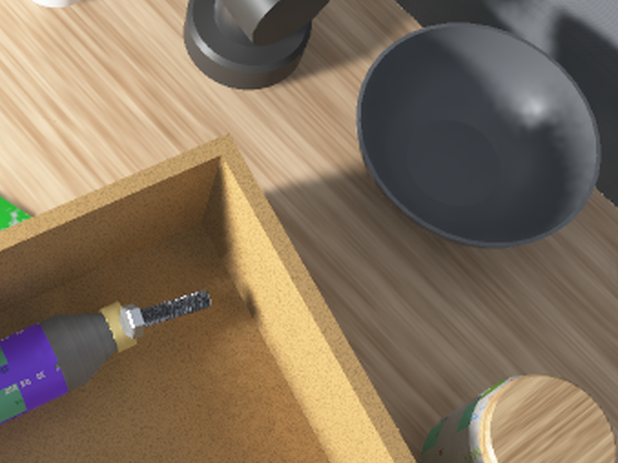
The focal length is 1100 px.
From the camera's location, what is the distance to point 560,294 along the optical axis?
32.07 inches

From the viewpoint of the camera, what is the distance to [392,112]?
82.4 centimetres

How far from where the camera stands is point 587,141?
0.80 m

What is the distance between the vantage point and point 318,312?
2.112 feet

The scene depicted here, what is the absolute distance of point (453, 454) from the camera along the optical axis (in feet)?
2.23

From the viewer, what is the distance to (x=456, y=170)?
82.9cm

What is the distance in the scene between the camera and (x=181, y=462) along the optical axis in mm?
715
